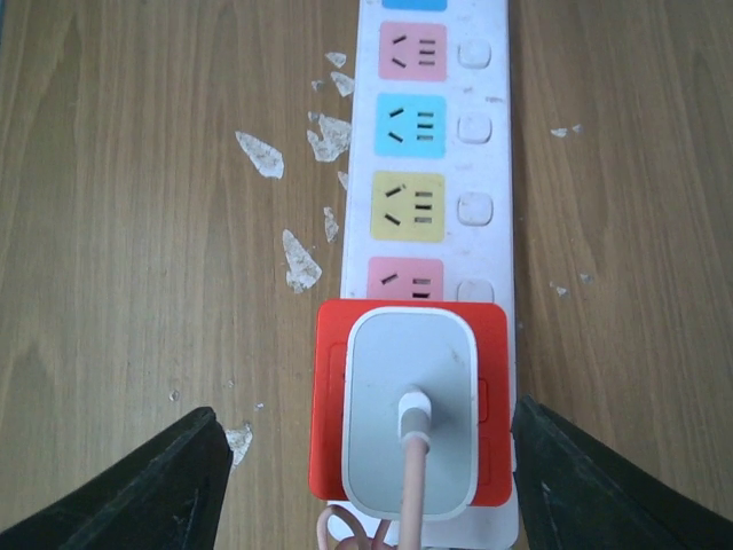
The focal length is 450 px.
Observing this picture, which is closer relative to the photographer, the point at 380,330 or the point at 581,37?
the point at 380,330

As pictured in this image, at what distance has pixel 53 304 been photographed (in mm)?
228

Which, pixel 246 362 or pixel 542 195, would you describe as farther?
pixel 542 195

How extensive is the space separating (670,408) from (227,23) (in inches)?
12.66

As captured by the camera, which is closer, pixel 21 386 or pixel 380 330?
pixel 380 330

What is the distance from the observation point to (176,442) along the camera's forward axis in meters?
0.076

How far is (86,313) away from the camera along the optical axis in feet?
0.746

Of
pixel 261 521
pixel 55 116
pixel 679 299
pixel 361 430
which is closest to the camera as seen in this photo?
pixel 361 430

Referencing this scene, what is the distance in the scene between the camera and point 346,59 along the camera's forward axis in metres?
0.260

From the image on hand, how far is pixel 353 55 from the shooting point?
26.0cm

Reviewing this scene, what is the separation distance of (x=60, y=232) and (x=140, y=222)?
0.043 meters

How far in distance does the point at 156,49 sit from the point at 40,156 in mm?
89

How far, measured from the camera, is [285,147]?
0.248 meters

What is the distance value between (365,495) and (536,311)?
16.6 centimetres

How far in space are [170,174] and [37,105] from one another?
9.1 cm

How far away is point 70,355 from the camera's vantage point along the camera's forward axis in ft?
0.730

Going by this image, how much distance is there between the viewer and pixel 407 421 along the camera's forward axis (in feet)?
0.271

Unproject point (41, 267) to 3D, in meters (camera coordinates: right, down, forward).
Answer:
(-0.171, -0.005, 0.233)

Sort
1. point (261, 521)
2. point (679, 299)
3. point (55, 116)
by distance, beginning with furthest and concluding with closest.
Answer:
point (55, 116) → point (679, 299) → point (261, 521)

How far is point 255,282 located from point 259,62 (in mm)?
131

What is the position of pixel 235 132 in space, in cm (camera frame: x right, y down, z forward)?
(-7.4, -8.1, 25.0)

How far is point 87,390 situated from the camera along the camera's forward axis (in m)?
0.219

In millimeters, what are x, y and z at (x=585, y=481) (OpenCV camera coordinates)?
(33, 31, 68)
